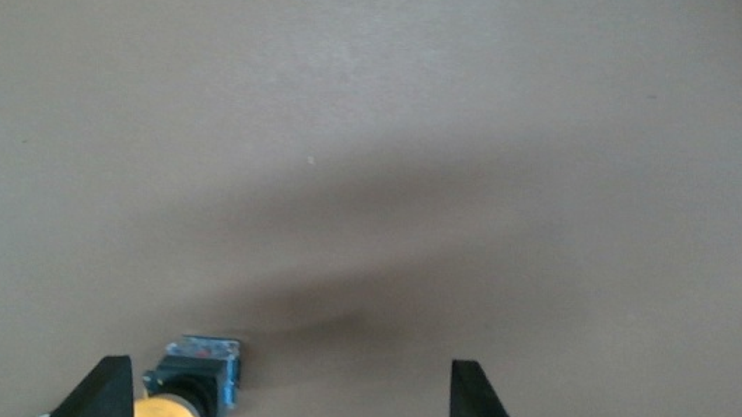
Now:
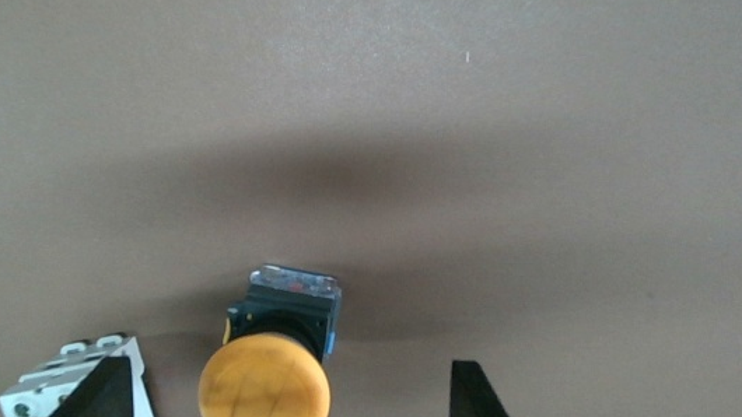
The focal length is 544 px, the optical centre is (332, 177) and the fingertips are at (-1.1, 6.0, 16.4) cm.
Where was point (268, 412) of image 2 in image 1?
out of view
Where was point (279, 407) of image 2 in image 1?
out of view
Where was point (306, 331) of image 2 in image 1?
[199, 390]
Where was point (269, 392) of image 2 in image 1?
out of view
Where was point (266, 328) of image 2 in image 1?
[168, 390]
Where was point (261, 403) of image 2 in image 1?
out of view
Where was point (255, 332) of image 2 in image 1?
[160, 393]
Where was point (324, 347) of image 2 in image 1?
[217, 399]
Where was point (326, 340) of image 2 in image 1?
[220, 393]
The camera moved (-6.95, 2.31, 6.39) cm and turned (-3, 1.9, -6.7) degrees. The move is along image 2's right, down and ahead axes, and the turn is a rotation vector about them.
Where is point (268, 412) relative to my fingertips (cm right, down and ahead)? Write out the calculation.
Same point in image 1: out of view, so can't triangulate
Depth by eye ≈ 15.3 cm
Right of the camera = (x − centre x) × depth / focal length = (268 − 332) × 15.3 / 544 = -1.8 cm
Down from the camera = (y − centre y) × depth / focal length = (412 − 177) × 15.3 / 544 = 6.6 cm
From the fingertips = (right, down, depth) − fingertips = (-1.8, 6.6, 15.3) − (-1.1, 6.0, 16.4) = (-0.7, 0.6, -1.1) cm
Between the fingers? yes
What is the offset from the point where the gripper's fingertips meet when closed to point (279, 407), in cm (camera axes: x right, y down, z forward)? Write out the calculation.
Same point in image 1: out of view, so can't triangulate
Depth by eye ≈ 15.2 cm
Right of the camera = (x − centre x) × depth / focal length = (279 − 332) × 15.2 / 544 = -1.5 cm
Down from the camera = (y − centre y) × depth / focal length = (407 − 177) × 15.2 / 544 = 6.4 cm
From the fingertips = (right, down, depth) − fingertips = (-1.5, 6.4, 15.2) − (-1.1, 6.0, 16.4) = (-0.4, 0.4, -1.2) cm
Between the fingers? yes
